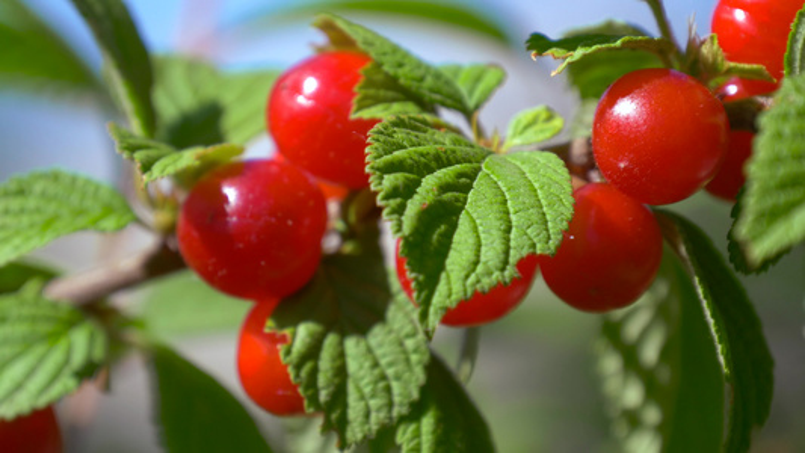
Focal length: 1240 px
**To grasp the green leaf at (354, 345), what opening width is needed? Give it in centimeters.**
~1.6 cm

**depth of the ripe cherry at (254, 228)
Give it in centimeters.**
~10.9 cm

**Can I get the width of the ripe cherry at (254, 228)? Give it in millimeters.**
~13 mm

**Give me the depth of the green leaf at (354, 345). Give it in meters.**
~0.109 m

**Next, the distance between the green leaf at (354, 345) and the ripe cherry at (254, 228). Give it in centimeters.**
~1.3 cm

